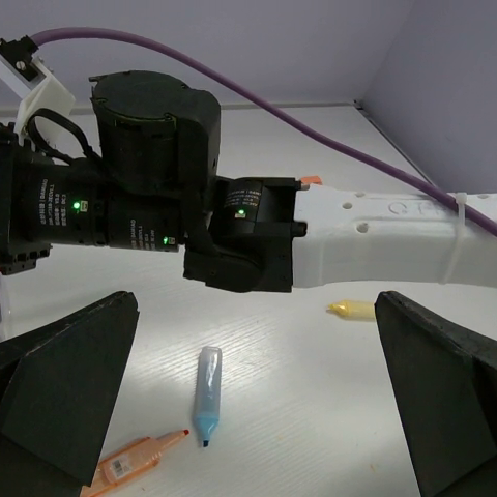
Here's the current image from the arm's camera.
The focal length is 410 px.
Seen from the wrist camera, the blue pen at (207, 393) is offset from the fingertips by 5.9 cm to the left.
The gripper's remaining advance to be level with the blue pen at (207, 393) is 6.8 cm.
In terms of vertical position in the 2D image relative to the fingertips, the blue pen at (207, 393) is further down.
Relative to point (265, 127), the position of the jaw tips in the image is lower.
